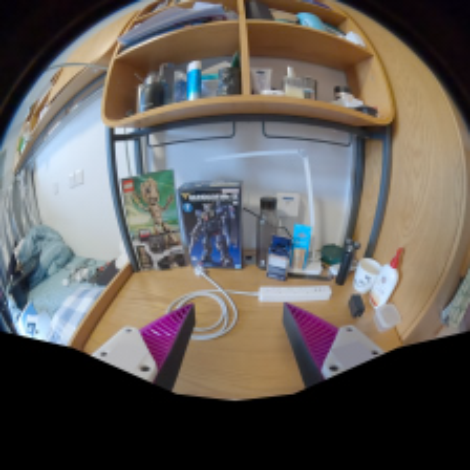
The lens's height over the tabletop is 41 cm.
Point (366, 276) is 7 cm above the tabletop.
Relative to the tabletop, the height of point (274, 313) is 0 cm.
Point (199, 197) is 27 cm above the tabletop.
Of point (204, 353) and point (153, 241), point (204, 353) is lower.
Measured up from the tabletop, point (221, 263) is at 3 cm.
